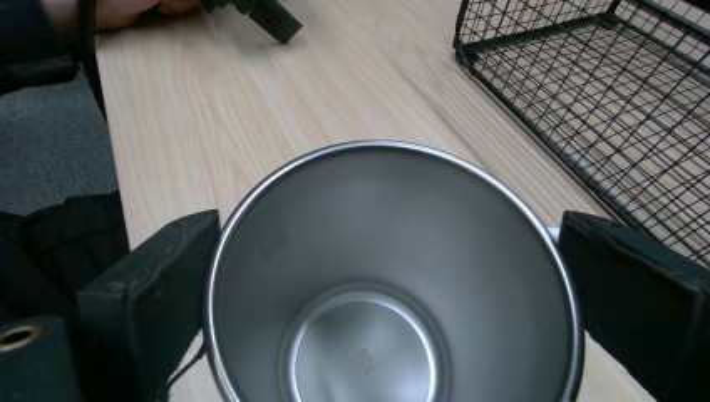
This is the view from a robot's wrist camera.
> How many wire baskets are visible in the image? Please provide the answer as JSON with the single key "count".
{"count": 1}
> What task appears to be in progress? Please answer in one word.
Grasping
> Taking 40 centimeters as the threshold, is the spot at pixel [113, 218] beyond it from the camera? (yes/no)
No.
> In this image, which is closer: the spot at pixel [24, 180] or the spot at pixel [436, 275]?
The spot at pixel [436, 275].
> From the camera, how far is the round polished steel cup at pixel [394, 277]? (in centimeters) No need to be exact.
11 centimeters.
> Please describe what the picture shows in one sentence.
The picture shows a round metal container held between two dark gripper jaws above a light wood-grain table, with a black wire basket at the upper right and part of a person's hand at the upper left.
